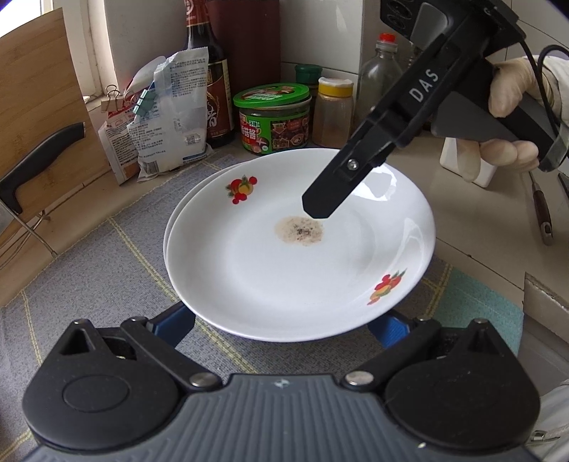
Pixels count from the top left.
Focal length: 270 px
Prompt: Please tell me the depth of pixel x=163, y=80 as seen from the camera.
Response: Pixel x=163, y=80 sits about 25.5 centimeters away.

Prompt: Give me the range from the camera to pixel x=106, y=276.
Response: The camera is 21.0 centimeters from pixel x=106, y=276.

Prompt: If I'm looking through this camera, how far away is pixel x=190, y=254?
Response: Approximately 16.4 centimeters.

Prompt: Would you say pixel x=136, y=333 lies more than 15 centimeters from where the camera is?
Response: no

